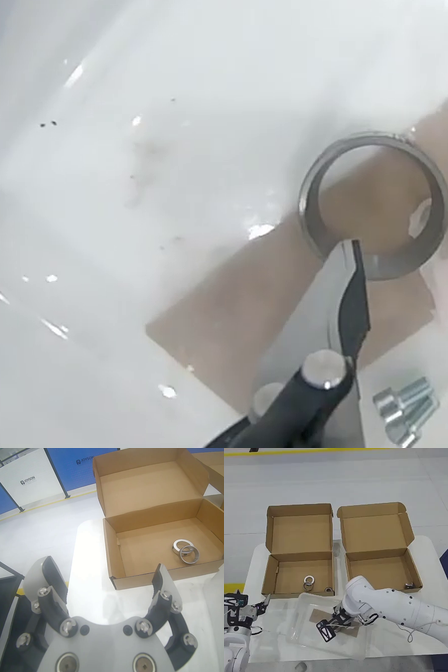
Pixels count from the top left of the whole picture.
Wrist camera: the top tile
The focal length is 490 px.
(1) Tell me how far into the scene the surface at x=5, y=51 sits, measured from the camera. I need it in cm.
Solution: Approximately 16.6 cm.
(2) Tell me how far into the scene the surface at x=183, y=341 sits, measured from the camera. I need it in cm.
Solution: Approximately 18.8 cm.
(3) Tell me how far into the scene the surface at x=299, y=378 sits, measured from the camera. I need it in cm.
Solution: Approximately 8.7 cm.
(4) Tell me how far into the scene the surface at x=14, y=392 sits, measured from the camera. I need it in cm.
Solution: Approximately 21.2 cm.
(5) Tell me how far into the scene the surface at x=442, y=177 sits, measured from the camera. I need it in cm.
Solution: Approximately 14.0 cm.
